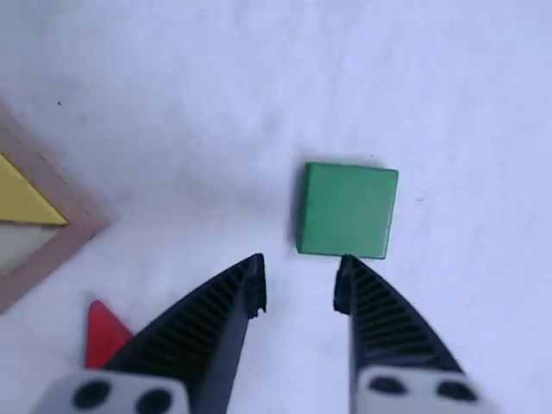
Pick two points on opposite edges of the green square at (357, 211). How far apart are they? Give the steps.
True size: about 3.5 cm
Opposite edges: (299, 206), (392, 214)
Apparent size = sqrt((392 - 299)^2 + (214 - 206)^2) = 93 px
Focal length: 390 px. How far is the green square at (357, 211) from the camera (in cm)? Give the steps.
Depth = focal length * true size / apparent size = 390 * 3.5 / 93 = 14.7 cm
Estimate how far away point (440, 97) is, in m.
0.15
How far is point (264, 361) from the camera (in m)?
0.17
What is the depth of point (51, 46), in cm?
13.5
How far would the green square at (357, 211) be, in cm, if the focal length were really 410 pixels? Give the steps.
Depth = focal length * true size / apparent size = 410 * 3.5 / 93 = 15.4 cm
